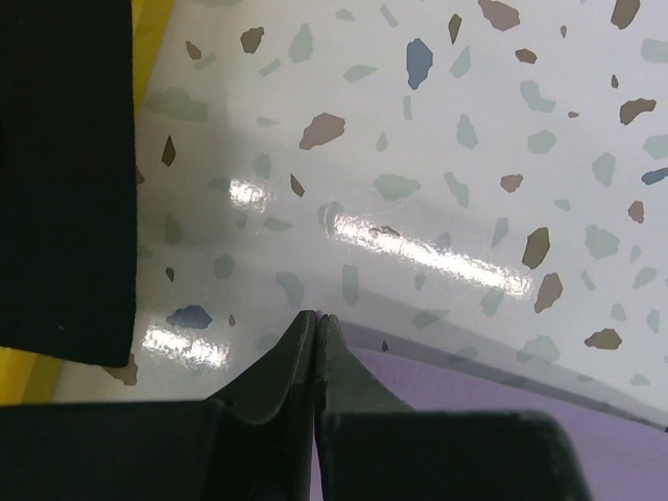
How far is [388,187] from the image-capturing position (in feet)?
0.611

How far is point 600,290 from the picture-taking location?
20.0 cm

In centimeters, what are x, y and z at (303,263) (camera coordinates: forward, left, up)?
(18.7, 1.7, -0.4)

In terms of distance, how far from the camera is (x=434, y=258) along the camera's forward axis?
19.1 cm

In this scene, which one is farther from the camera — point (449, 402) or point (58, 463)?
point (449, 402)

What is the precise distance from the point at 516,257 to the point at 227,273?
136 mm

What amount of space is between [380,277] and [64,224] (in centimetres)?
12.6

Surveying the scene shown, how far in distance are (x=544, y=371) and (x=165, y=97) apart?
8.63 inches

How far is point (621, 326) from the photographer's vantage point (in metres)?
0.203

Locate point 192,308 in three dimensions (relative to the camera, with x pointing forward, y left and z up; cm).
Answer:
(18.4, 6.7, -2.5)

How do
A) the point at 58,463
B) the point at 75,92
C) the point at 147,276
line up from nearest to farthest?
the point at 58,463, the point at 75,92, the point at 147,276

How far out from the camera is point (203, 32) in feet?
0.569

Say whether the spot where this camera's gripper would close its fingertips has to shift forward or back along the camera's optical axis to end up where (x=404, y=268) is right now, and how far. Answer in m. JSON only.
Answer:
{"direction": "forward", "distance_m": 0.042}

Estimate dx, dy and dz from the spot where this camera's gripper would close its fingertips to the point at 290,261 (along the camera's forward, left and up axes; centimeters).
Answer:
(3.8, 1.5, 2.1)

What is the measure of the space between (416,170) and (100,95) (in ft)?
0.417

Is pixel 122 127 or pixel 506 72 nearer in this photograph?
pixel 122 127

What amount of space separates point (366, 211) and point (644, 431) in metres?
0.180

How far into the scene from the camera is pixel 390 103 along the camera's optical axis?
0.183m

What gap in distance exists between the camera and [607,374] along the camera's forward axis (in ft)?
0.671

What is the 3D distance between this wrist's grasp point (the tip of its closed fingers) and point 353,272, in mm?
46

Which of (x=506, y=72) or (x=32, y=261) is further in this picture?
(x=506, y=72)

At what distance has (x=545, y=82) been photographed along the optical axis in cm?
18.8

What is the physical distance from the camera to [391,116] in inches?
7.22

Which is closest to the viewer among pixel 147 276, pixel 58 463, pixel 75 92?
pixel 58 463

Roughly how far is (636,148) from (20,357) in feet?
0.870

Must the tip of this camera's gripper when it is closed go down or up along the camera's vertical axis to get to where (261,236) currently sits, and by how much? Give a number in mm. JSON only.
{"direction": "up", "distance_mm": 32}

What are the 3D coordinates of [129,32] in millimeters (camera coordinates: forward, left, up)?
(105, 55, 58)
